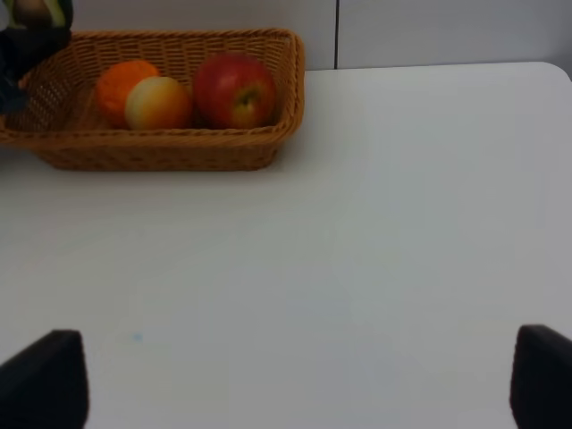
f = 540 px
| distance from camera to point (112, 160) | 21.3 inches |
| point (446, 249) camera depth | 18.9 inches |
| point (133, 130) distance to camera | 20.2 inches |
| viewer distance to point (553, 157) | 22.0 inches |
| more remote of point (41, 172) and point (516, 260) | point (41, 172) |
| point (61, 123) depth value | 23.5 inches |
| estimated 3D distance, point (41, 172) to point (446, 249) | 16.4 inches |
